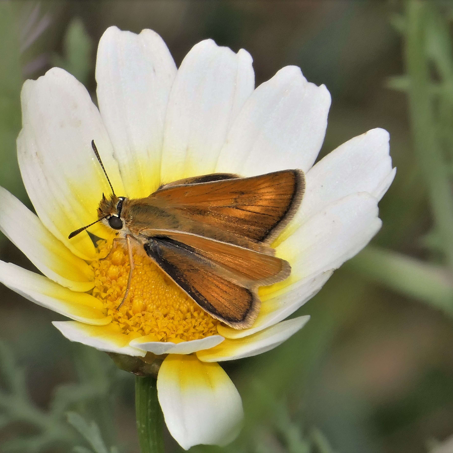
From the white daisy flower at <157, 153> to the white petal at <65, 157> it is 0.3 inches.
Seen from the camera, the white daisy flower lies at a depth of 3.5 inches.
The white petal at <65, 157> appears at a camera distance of 3.3 inches.
